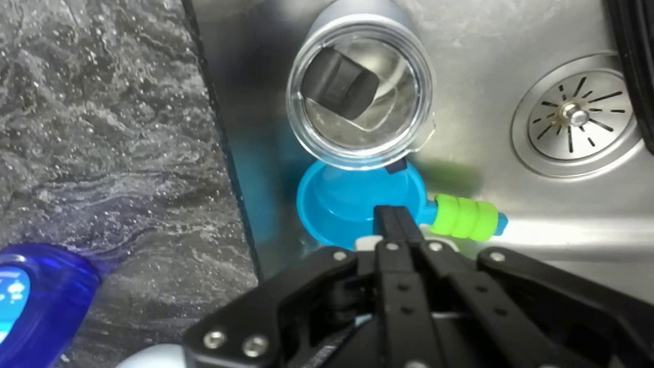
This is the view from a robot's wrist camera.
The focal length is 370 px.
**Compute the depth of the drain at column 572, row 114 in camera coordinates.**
about 331 millimeters

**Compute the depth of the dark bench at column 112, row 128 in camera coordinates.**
about 216 millimeters

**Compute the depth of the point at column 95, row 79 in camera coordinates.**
about 199 millimeters

